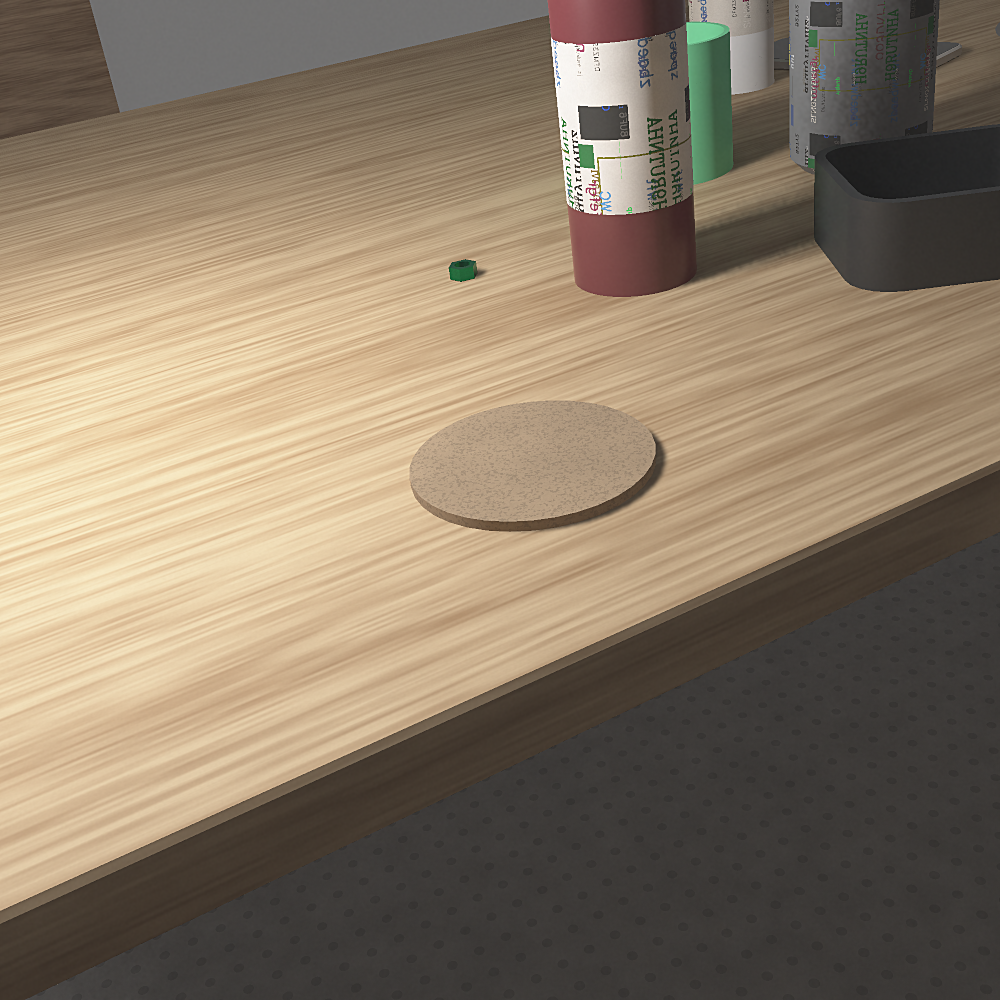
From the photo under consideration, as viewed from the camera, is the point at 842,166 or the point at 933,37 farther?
the point at 933,37

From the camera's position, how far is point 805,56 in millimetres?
673

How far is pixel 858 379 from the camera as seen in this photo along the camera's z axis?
47.9 centimetres

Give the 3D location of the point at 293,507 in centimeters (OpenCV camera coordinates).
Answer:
(-7.5, 0.3, 44.7)

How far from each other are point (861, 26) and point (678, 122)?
0.166m

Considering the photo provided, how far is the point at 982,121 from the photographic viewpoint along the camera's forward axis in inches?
29.85

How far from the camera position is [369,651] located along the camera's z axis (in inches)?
14.41

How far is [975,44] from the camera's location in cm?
93.4

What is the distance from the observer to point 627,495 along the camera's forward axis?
42.2 centimetres

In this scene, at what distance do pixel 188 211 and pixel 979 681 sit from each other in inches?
53.03

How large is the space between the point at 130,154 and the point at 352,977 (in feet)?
3.114

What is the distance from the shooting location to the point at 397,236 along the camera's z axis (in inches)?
27.72

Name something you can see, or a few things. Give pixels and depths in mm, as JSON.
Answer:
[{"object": "coaster", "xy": [532, 465], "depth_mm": 444}]

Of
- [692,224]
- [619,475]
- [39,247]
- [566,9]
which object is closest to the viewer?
[619,475]

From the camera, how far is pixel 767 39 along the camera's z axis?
0.883 meters

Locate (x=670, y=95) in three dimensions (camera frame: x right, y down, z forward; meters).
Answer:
(0.075, -0.177, 0.541)

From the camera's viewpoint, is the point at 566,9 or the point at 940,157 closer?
the point at 566,9

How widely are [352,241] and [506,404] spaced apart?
25.0 cm
